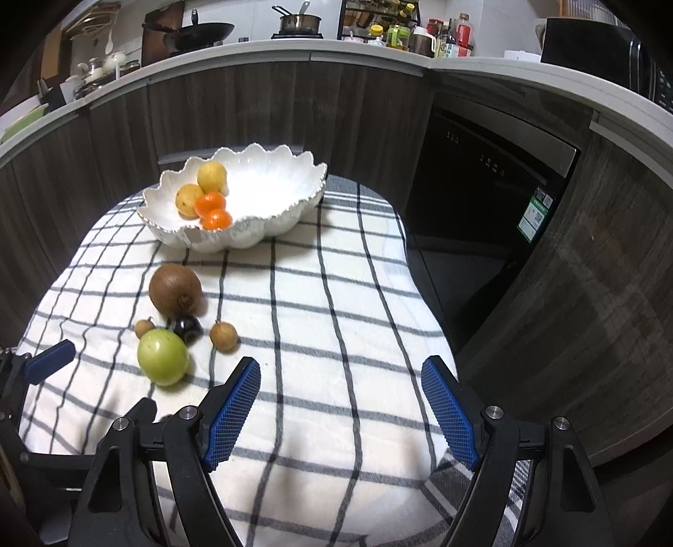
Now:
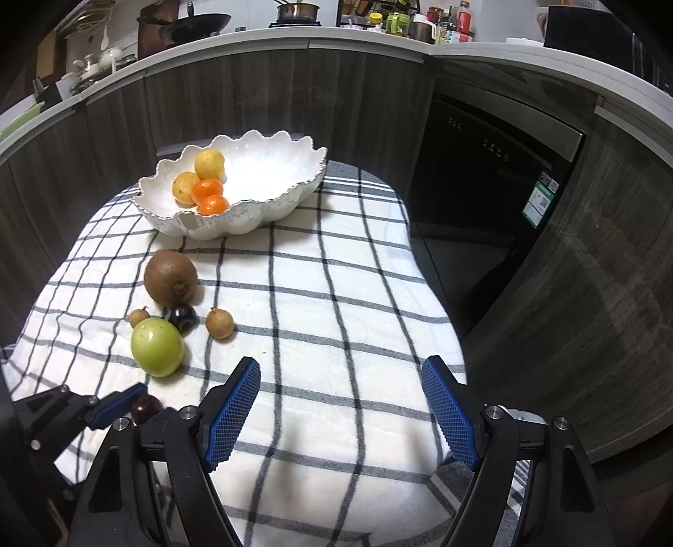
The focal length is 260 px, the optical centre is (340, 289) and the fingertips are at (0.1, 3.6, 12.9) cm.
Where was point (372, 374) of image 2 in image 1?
[369, 385]
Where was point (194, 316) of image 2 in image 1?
[198, 328]
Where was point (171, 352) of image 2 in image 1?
[177, 362]
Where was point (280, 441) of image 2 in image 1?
[281, 448]
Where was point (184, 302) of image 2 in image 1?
[189, 314]
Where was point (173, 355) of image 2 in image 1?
[179, 365]
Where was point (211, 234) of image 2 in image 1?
[214, 248]
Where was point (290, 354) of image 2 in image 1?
[291, 365]
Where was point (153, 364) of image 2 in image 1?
[159, 373]
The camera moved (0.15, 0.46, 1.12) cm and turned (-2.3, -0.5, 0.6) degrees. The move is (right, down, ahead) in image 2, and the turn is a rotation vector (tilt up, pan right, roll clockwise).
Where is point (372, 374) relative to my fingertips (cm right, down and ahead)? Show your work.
Same point in image 1: (369, 385)
Lens distortion: small
With the camera's turn undone = (369, 385) rotated by (2.3, 0.5, -0.6) degrees = (372, 373)
Disparity in y = 373 - 374 = -1 px, too small to triangulate
Depth: about 20.3 cm
Right of the camera: about 2.6 cm
Down from the camera: about 6.9 cm
Offset = (right, down, depth) - fingertips = (2.6, 6.9, 20.3) - (0.1, 3.6, 12.9) = (2.5, 3.3, 7.4) cm
If I closed now, would that point be between the fingertips? no
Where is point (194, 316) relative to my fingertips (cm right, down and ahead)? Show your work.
Same point in image 1: (198, 328)
Lens distortion: too large to triangulate
Depth: about 20.7 cm
Right of the camera: about -13.2 cm
Down from the camera: about 2.5 cm
Offset = (right, down, depth) - fingertips = (-13.2, 2.5, 20.7) - (0.1, 3.6, 12.9) = (-13.3, -1.1, 7.8) cm
If I closed now, would that point be between the fingertips? no
